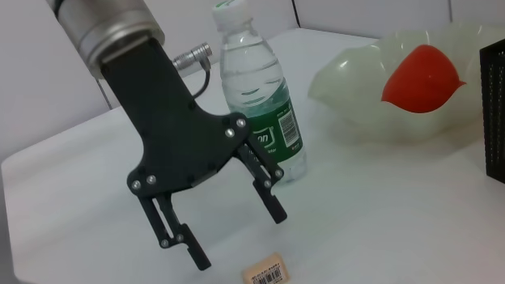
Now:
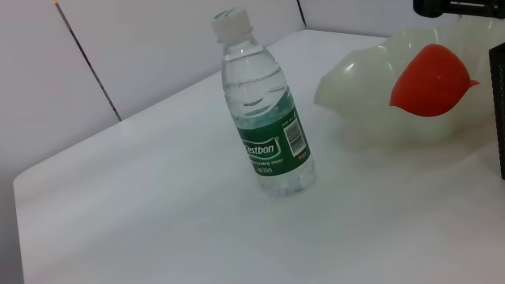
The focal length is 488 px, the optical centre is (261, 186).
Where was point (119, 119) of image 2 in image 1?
[110, 107]
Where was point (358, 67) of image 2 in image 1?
[351, 64]
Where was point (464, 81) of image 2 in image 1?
[453, 81]
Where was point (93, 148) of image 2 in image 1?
[84, 135]
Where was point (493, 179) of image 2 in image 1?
[478, 175]
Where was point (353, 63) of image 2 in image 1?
[346, 60]
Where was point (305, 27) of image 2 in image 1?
[298, 25]
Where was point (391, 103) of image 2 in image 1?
[382, 99]
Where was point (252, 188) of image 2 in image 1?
[244, 177]
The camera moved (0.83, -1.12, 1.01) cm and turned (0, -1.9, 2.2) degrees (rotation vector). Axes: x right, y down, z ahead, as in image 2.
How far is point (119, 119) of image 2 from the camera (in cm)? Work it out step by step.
Match in image 1: (110, 107)
Lens distortion: small
Corrected for the turn = (110, 107) rotated by (0, 1.9, -2.2) degrees = (125, 113)
Disparity in x = 125 - 119 = 6 px, too small to triangulate
Depth by eye: about 88.0 cm
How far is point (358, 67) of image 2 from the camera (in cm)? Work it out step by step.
Match in image 1: (351, 64)
Lens distortion: small
Corrected for the turn = (351, 64) rotated by (0, 1.9, -2.2) degrees = (363, 60)
Disparity in y = 60 - 67 = -7 px, too small to triangulate
Depth by eye: about 57.9 cm
